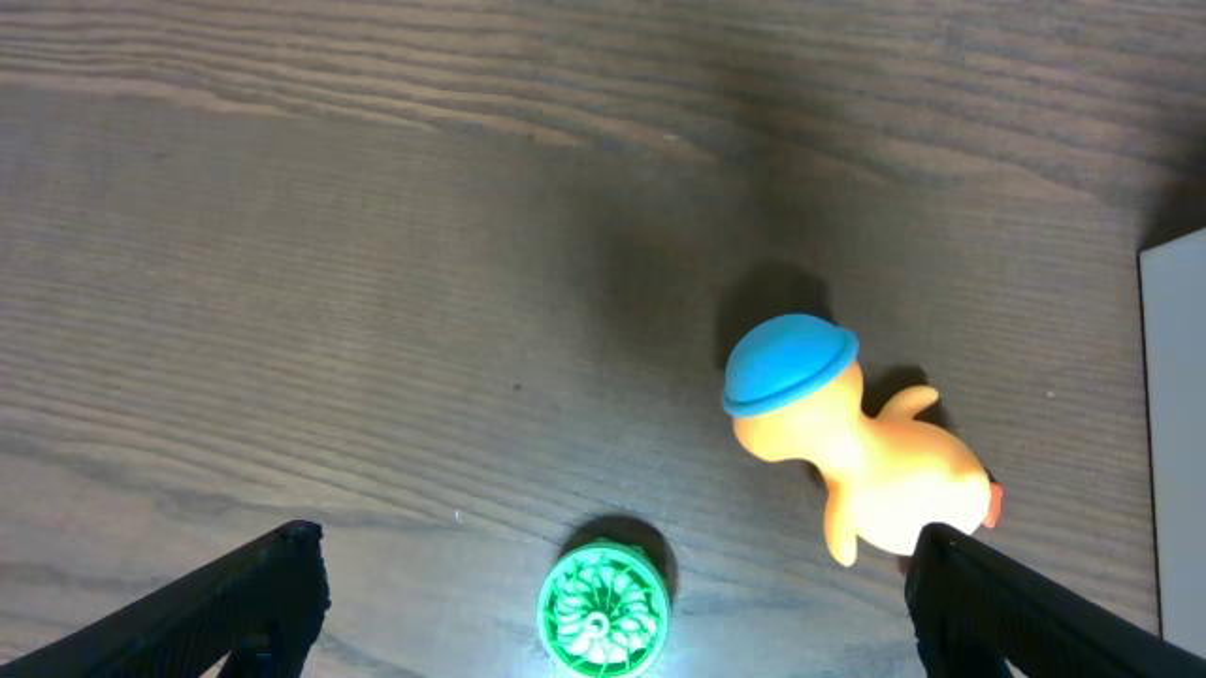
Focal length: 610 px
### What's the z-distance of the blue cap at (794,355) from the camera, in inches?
8.4 in

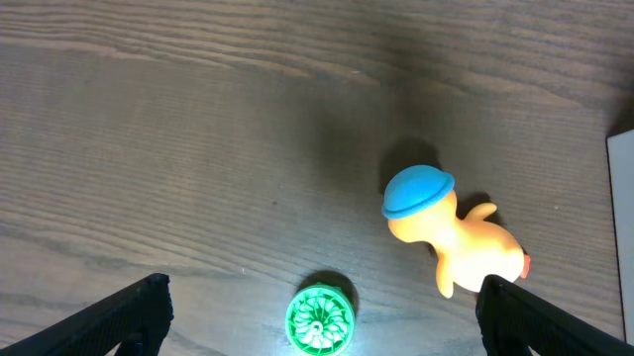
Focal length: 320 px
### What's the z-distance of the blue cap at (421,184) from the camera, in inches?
8.4 in

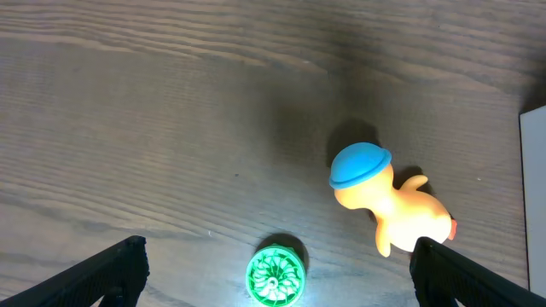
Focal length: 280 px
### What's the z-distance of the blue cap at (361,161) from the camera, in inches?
8.4 in

